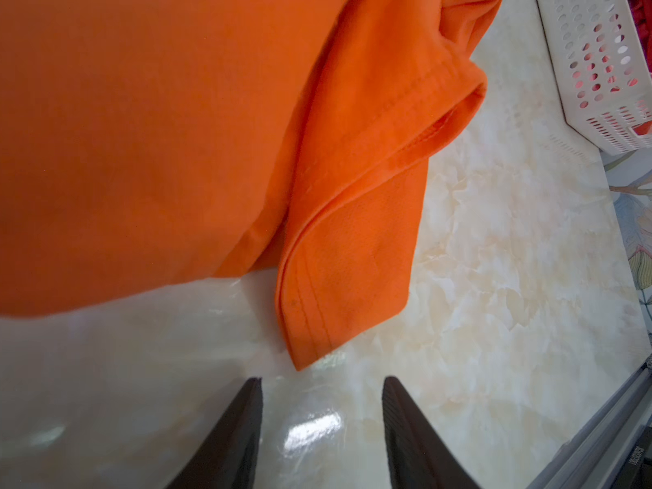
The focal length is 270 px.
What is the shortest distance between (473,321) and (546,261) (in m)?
0.15

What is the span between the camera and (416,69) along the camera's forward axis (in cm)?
9.5

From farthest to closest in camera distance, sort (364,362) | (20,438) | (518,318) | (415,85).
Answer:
(518,318) → (364,362) → (415,85) → (20,438)

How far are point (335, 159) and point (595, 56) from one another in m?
0.48

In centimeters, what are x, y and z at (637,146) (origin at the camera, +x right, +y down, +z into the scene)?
(51.2, -15.1, 44.9)

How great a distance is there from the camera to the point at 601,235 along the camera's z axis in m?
0.39

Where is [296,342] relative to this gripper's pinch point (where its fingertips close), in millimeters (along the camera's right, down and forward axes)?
(-10, -15, 4)

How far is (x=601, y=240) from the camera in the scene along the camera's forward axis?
0.39m

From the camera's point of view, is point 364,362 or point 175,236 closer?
point 175,236

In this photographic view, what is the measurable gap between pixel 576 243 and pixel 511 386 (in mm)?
230

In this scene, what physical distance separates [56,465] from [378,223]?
0.12 meters

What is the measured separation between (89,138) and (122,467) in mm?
86

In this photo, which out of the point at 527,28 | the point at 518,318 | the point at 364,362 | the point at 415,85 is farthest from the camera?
the point at 527,28

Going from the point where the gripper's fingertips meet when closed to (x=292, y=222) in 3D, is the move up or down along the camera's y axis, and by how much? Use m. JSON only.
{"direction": "up", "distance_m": 0.055}

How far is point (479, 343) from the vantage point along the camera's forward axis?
18.1 cm

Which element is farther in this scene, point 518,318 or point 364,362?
point 518,318

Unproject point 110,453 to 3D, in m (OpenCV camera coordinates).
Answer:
(-0.060, 0.054, 0.076)

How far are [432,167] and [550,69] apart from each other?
1.239 ft

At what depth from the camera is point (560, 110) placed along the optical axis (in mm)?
383

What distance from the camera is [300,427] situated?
0.350ft

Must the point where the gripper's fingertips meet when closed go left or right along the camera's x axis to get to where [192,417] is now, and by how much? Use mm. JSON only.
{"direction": "left", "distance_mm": 42}

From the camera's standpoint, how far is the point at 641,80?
32.3cm

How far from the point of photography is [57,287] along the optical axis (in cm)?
7.2

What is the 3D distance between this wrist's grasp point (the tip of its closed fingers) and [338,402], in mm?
26

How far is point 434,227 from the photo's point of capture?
176 millimetres

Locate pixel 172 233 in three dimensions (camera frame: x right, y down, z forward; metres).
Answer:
(-0.047, -0.003, 0.084)
